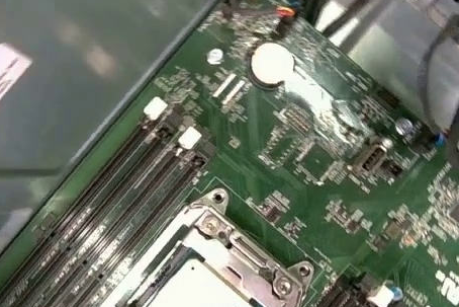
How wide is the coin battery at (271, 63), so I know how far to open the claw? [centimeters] Maybe 2.1cm.
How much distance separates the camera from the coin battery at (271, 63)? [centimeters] 19.4cm from the camera.
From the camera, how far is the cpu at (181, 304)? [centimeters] Roughly 18.9cm from the viewpoint.
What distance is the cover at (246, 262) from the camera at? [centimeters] 19.2cm, roughly.
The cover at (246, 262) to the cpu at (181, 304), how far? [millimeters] About 36mm apart.
